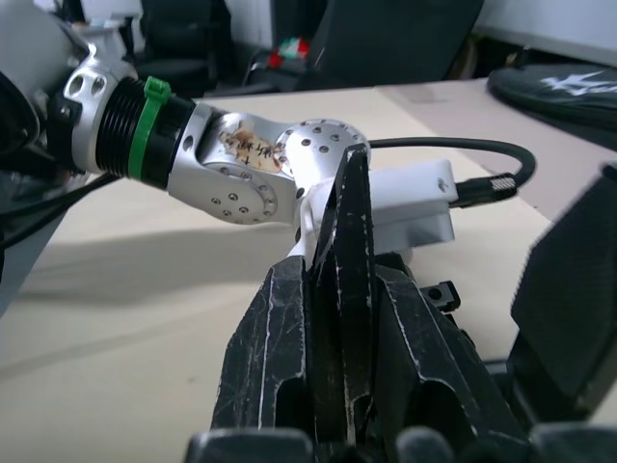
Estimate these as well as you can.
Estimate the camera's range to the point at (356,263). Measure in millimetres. 70 millimetres from the camera.
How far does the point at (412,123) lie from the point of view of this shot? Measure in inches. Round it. Roughly 19 inches from the viewpoint.
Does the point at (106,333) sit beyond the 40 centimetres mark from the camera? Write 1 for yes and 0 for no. 0
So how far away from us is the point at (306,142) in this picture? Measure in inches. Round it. Roughly 8 inches from the viewpoint.
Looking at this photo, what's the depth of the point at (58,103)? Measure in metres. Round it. I'd estimate 0.19 metres.
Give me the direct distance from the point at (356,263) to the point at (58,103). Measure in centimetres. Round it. Roughly 19 centimetres in a straight line.
